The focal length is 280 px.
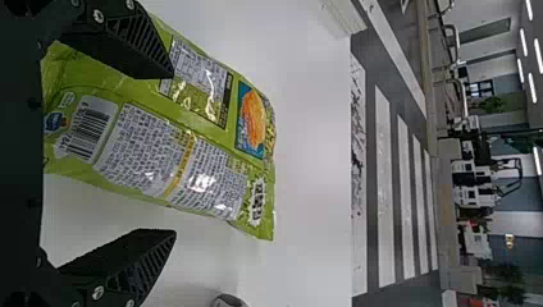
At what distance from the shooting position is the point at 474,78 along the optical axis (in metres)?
12.127

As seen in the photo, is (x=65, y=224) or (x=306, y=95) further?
(x=306, y=95)

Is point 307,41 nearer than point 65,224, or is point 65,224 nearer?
point 65,224

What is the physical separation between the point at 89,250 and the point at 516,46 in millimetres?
15105

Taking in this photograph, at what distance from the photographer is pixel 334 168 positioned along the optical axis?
1.754 feet

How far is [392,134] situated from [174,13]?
12.541 feet

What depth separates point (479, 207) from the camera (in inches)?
327.05

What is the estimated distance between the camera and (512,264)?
1105.0cm

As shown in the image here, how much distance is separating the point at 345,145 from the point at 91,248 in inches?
18.89

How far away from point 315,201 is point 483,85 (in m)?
14.869

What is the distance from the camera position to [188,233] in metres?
0.270

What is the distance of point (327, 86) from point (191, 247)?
0.403m

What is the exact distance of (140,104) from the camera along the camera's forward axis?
18.5cm

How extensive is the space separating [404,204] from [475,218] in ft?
19.268

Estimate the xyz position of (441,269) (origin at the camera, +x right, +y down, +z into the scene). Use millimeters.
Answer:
(3272, 2320, 5459)

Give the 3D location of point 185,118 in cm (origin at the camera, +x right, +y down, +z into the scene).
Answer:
(-6.8, -2.6, 21.0)

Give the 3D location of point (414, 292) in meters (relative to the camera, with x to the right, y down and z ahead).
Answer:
(1.894, 1.920, 3.776)

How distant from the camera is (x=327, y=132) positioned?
527 mm

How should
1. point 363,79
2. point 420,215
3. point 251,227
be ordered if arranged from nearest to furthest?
point 251,227 → point 363,79 → point 420,215

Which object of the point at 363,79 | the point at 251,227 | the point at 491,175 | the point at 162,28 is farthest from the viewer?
the point at 491,175

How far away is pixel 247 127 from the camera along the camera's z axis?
26.6 centimetres

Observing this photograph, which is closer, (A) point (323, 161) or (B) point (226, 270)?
(B) point (226, 270)

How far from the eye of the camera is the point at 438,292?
5.117m
